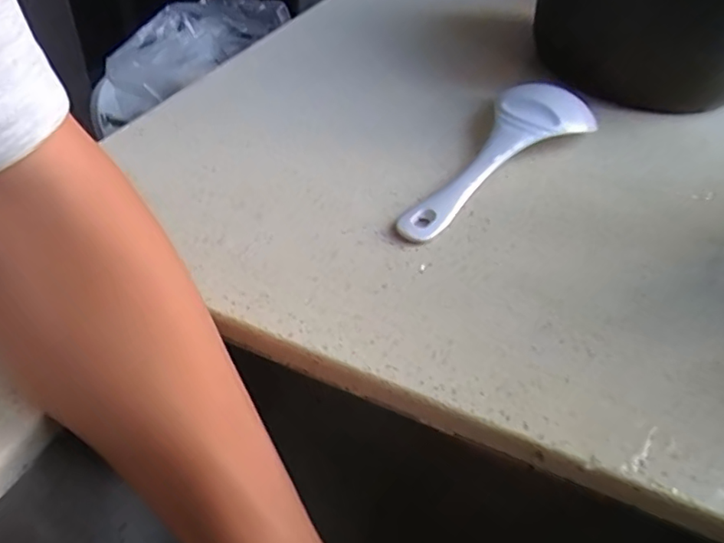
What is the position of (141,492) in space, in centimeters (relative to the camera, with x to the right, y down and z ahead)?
(-8.4, 8.4, 22.2)

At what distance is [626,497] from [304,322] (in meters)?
0.157

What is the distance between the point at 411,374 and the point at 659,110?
360mm

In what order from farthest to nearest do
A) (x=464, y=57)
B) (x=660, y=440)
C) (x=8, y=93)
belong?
(x=464, y=57)
(x=660, y=440)
(x=8, y=93)

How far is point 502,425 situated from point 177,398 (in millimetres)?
135

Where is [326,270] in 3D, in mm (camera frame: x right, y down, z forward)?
(-18, 0, 304)

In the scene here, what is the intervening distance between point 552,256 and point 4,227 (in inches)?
10.56

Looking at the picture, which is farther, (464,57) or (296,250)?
(464,57)

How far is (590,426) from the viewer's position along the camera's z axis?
0.248 metres

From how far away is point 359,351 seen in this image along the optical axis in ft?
0.878

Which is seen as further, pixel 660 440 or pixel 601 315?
pixel 601 315

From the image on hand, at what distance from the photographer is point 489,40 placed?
637mm

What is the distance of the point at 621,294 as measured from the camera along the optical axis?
0.319 metres

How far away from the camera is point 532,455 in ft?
0.807

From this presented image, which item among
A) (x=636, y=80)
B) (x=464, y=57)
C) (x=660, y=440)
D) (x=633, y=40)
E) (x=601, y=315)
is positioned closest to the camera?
(x=660, y=440)

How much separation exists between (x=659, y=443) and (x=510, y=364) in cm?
6.9

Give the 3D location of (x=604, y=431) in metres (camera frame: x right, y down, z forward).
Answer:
(0.103, 0.068, 0.246)

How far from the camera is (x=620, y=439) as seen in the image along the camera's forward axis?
24.5 cm

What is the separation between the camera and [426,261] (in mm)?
317

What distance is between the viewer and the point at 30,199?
0.198m

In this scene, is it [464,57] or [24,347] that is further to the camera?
[464,57]

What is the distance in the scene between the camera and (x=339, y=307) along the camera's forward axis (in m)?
0.285

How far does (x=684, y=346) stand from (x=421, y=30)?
560 mm
